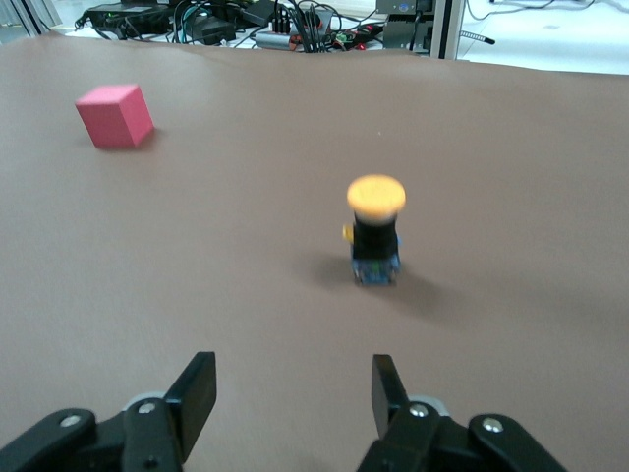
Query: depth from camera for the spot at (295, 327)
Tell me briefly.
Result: Estimated at 265 millimeters.
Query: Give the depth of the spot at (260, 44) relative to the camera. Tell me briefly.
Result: Estimated at 850 millimeters.
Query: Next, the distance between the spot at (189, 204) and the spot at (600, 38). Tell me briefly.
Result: Somewhere around 834 millimeters.
